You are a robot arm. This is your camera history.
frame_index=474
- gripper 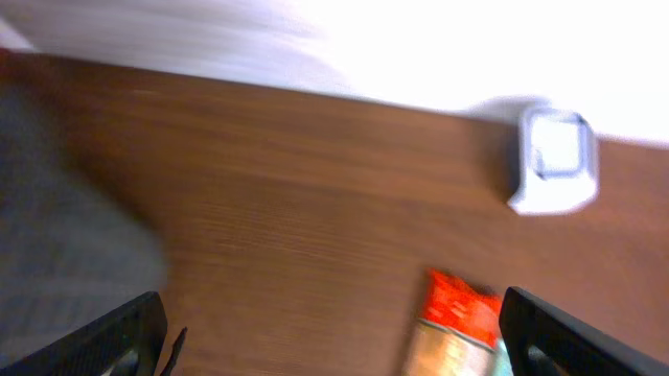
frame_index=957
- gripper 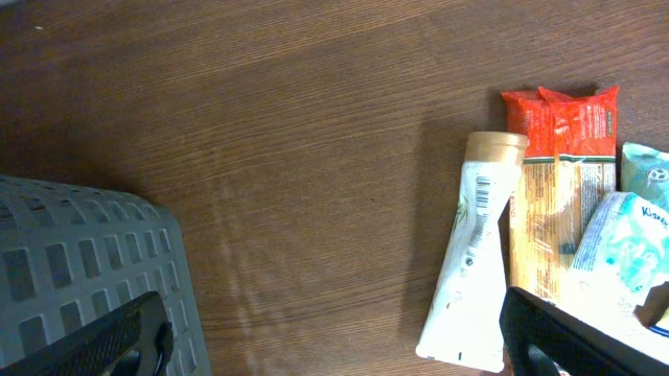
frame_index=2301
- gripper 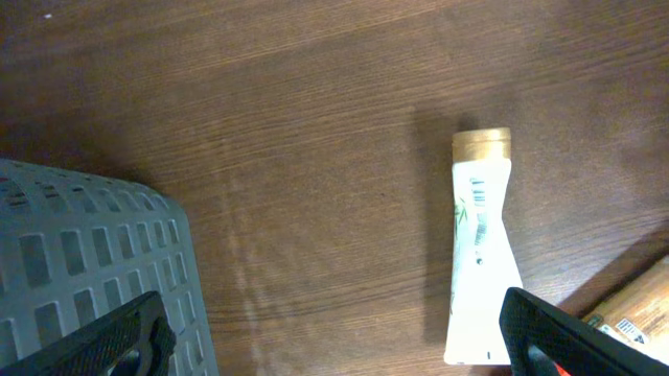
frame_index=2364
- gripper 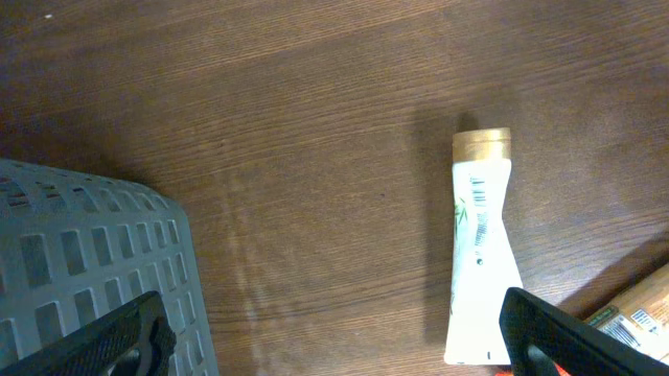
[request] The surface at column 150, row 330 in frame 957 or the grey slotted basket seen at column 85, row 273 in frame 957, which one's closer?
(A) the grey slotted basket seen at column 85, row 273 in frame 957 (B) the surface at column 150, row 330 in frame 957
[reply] (B)
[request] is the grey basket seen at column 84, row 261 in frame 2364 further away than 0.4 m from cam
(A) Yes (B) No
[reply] (B)
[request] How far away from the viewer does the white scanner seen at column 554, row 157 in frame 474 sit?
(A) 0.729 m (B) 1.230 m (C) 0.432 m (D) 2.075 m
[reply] (C)
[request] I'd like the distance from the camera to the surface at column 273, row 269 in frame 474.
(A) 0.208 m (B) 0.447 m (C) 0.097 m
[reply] (B)
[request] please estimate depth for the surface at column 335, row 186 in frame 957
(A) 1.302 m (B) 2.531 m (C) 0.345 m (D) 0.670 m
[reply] (C)
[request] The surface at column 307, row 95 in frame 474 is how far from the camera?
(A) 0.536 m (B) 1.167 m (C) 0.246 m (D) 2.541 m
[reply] (A)
